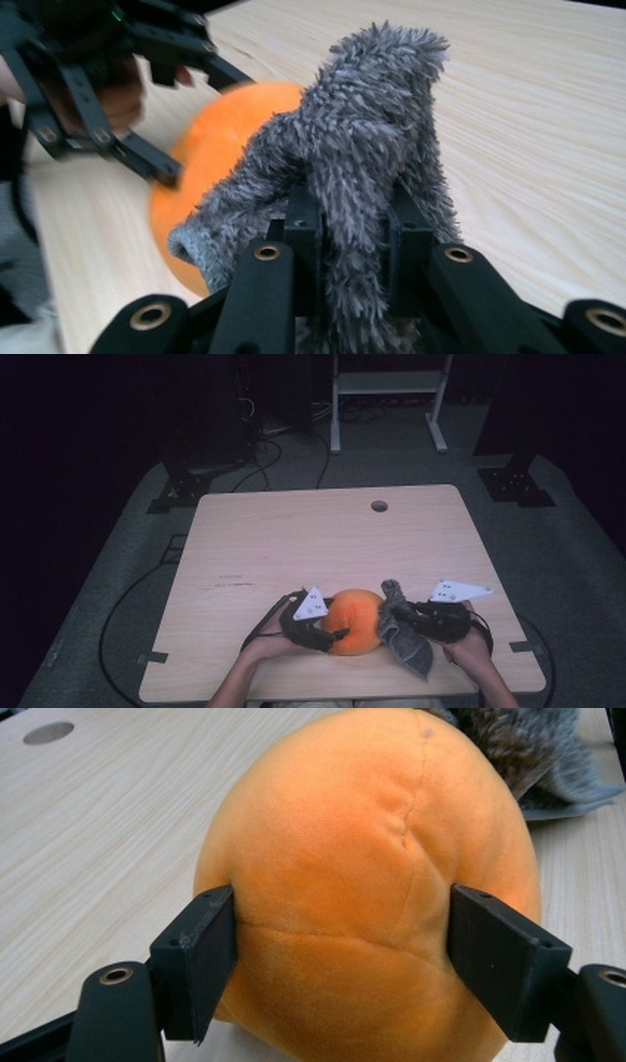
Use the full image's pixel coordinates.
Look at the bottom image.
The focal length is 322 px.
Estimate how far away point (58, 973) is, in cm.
16.4
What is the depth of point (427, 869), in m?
0.08
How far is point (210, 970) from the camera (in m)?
0.07
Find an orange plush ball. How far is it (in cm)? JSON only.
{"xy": [361, 891], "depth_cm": 8.0}
